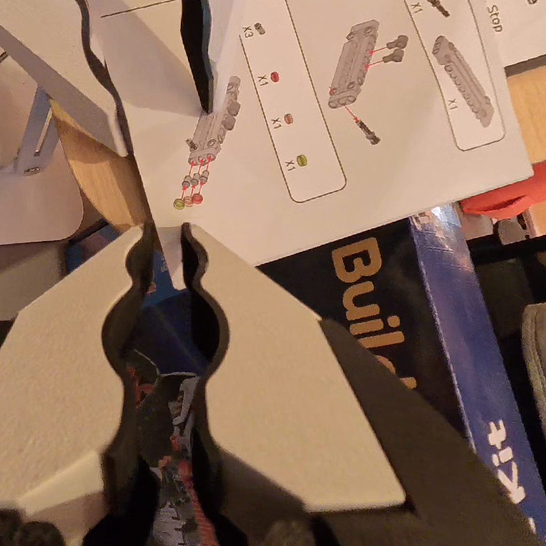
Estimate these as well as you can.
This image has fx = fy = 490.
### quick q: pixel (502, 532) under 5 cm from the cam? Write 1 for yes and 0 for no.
0

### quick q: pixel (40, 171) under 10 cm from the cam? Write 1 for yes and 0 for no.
0

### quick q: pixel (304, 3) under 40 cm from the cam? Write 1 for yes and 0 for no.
1

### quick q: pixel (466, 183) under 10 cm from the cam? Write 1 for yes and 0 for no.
0

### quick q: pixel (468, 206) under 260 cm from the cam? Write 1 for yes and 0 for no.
1

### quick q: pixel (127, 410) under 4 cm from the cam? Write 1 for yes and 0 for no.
0

